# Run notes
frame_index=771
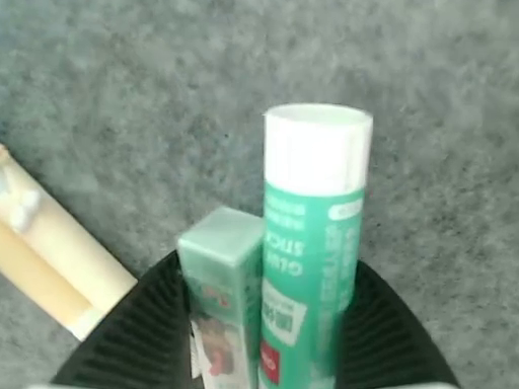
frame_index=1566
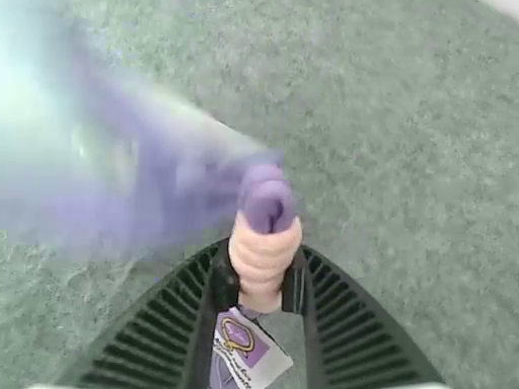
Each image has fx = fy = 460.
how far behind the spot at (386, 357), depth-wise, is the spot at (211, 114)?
0.254 meters.
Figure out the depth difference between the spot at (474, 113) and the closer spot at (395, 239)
0.053 meters.
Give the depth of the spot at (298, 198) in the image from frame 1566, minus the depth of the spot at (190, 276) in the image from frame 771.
0.212 meters.
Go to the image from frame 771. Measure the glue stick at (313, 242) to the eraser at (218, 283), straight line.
0.029 meters.
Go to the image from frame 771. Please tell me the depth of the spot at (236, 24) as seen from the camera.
0.112 meters.
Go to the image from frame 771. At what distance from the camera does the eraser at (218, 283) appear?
0.103 meters.
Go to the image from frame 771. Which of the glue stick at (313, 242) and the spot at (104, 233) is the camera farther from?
The spot at (104, 233).
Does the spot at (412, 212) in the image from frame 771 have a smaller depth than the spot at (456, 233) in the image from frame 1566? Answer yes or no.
Yes.
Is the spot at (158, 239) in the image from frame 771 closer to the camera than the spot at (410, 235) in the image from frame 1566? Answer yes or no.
Yes.
